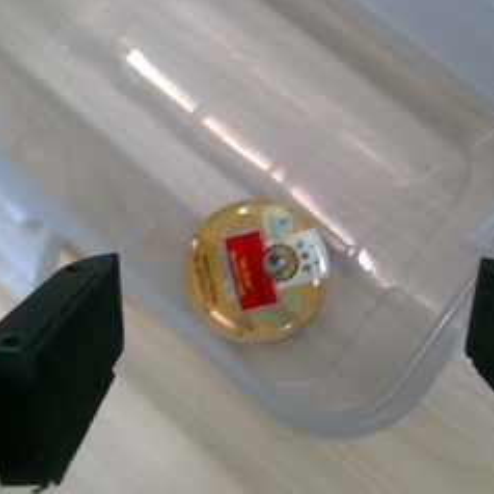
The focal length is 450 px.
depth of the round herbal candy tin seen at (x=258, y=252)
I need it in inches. about 8.6 inches
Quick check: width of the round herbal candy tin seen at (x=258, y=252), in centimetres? about 6.8 centimetres
